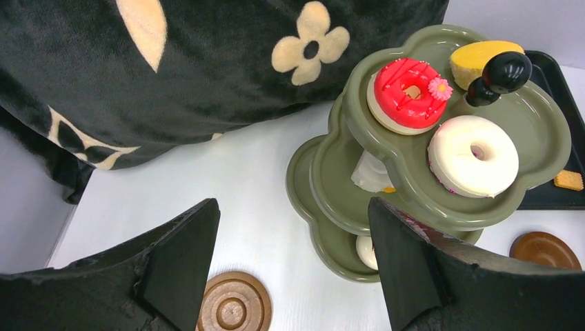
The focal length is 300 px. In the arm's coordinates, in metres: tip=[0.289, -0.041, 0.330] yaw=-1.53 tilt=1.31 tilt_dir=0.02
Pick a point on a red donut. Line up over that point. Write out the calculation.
Red donut: pixel (409, 91)
Going straight down, the gripper lands at: (277, 267)
Offset right in the image: about 0.105 m
Offset up in the image: about 0.120 m
Image right, in the arm's axes = (cos(yaw), sin(yaw)) = (cos(-1.53), sin(-1.53)) = (0.041, -0.999)
Image up, in the arm's axes = (-sin(yaw), cos(yaw)) = (0.999, 0.041)
Move = offset right * image right + offset up * image up = 0.105 * (0.041, -0.999) + 0.120 * (0.999, 0.041) = (0.124, -0.100) m
Target = tip + move = (0.289, -0.041) + (0.124, -0.100) = (0.413, -0.141) m
Length of the move = sqrt(0.124^2 + (-0.100)^2) = 0.159 m
Lined up before moving (within 0.02 m)? 0.159 >= 0.02, so no
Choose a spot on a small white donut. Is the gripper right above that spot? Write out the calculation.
Small white donut: pixel (364, 247)
Going straight down, the gripper lands at: (277, 267)
Offset right in the image: about 0.123 m
Offset up in the image: about 0.024 m
Image right, in the arm's axes = (cos(yaw), sin(yaw)) = (cos(-1.53), sin(-1.53)) = (0.041, -0.999)
Image up, in the arm's axes = (-sin(yaw), cos(yaw)) = (0.999, 0.041)
Move = offset right * image right + offset up * image up = 0.123 * (0.041, -0.999) + 0.024 * (0.999, 0.041) = (0.029, -0.122) m
Target = tip + move = (0.289, -0.041) + (0.029, -0.122) = (0.318, -0.163) m
Length of the move = sqrt(0.029^2 + (-0.122)^2) = 0.125 m
Lined up (within 0.02 m)? 0.125 >= 0.02, so no
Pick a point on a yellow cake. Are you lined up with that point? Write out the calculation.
Yellow cake: pixel (470, 58)
Going straight down, the gripper lands at: (277, 267)
Offset right in the image: about 0.163 m
Offset up in the image: about 0.153 m
Image right, in the arm's axes = (cos(yaw), sin(yaw)) = (cos(-1.53), sin(-1.53)) = (0.041, -0.999)
Image up, in the arm's axes = (-sin(yaw), cos(yaw)) = (0.999, 0.041)
Move = offset right * image right + offset up * image up = 0.163 * (0.041, -0.999) + 0.153 * (0.999, 0.041) = (0.160, -0.157) m
Target = tip + move = (0.289, -0.041) + (0.160, -0.157) = (0.449, -0.198) m
Length of the move = sqrt(0.160^2 + (-0.157)^2) = 0.224 m
Lined up (within 0.02 m)? 0.224 >= 0.02, so no
